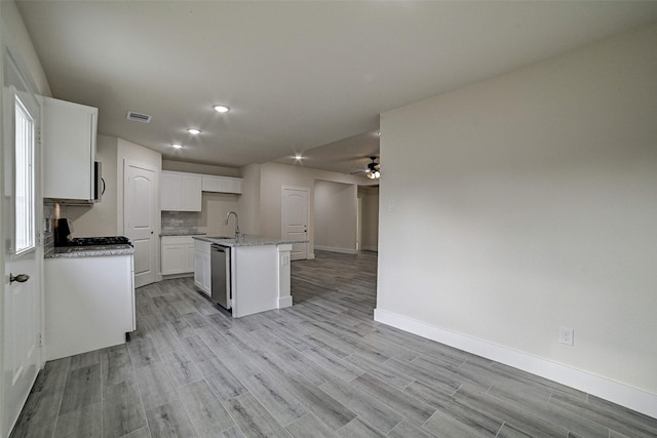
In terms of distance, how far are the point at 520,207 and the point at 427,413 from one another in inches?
69.7

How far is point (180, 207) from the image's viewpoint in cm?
592

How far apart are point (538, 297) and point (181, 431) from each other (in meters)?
2.71

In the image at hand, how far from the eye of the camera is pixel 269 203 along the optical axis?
6.96 meters

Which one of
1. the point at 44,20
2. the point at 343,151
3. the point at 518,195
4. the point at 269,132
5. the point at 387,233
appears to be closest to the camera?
the point at 44,20

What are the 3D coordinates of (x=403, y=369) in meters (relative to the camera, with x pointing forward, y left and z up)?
(2.34, -0.63, -1.26)

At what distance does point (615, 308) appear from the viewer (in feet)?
6.39

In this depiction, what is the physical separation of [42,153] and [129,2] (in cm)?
153

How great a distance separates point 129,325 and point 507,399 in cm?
336

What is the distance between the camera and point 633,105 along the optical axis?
6.19 feet

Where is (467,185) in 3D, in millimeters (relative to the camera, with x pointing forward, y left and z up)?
(2686, -1336, 325)

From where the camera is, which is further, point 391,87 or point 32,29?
point 391,87

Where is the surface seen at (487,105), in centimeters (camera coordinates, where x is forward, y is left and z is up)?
(254, -144, 103)

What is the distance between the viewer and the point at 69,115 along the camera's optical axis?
8.02 feet

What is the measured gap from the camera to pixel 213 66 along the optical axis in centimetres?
235

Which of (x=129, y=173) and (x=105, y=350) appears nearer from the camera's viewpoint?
(x=105, y=350)

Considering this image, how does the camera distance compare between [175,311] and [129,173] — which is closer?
[175,311]

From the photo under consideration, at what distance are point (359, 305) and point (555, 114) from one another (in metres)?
3.06

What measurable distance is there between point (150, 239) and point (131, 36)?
411 centimetres

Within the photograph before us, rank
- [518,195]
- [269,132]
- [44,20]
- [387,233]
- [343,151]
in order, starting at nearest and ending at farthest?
[44,20] < [518,195] < [387,233] < [269,132] < [343,151]

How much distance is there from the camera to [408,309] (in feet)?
10.2

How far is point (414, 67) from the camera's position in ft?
7.61

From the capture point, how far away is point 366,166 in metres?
7.46
